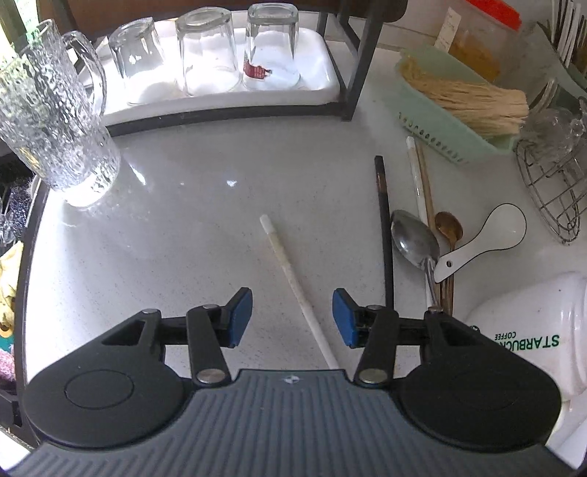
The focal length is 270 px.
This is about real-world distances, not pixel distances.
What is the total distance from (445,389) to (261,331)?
5.75 inches

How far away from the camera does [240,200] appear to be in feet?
0.70

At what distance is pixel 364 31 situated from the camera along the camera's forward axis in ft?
0.55

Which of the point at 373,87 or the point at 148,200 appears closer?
the point at 148,200

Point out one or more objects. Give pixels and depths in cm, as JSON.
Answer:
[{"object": "counter", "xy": [176, 235], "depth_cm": 19.9}, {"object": "white chopstick", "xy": [290, 275], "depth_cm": 19.3}, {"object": "metal spoon", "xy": [415, 239], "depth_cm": 20.8}, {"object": "black chopstick", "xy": [384, 235], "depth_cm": 21.1}, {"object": "white soup spoon", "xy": [488, 235], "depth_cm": 21.3}, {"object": "small bronze spoon", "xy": [448, 226], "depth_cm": 22.1}]

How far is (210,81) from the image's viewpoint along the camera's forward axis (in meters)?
0.24

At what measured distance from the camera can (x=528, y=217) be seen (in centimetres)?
24.0

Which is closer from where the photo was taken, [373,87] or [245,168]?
[245,168]

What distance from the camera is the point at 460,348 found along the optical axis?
6.3 cm

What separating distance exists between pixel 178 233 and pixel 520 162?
413mm

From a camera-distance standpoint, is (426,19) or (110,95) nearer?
(110,95)

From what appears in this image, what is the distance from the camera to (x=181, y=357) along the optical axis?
16.5 cm

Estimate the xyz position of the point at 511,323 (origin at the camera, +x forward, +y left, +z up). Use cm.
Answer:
(14.1, -15.5, -6.5)

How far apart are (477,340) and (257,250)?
158 millimetres

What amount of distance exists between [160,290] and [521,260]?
341 millimetres

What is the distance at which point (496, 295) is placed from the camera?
200mm

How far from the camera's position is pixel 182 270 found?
0.620 ft

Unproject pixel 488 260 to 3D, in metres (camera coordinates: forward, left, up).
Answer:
(0.213, -0.184, -0.028)
